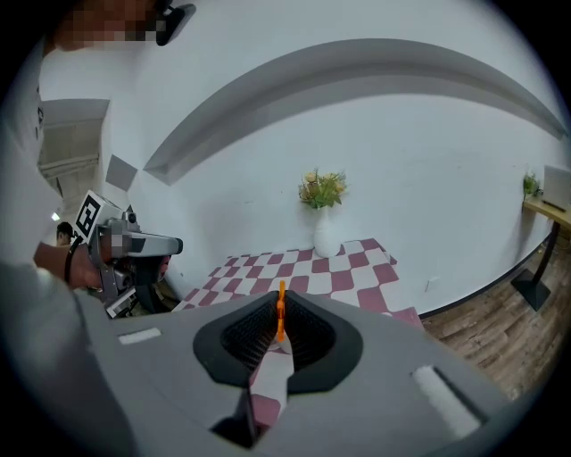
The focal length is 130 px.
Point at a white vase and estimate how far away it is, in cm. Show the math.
Location: (326, 242)
Endpoints: (317, 215), (331, 256)
Apparent size = sqrt((331 - 317)^2 + (256 - 215)^2) = 43 px
Real size: about 16.5 cm
Depth = focal length * real size / apparent size = 130 * 16.5 / 43 = 49.9 cm
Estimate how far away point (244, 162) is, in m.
0.562
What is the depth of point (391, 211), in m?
0.474
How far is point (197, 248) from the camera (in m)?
0.868
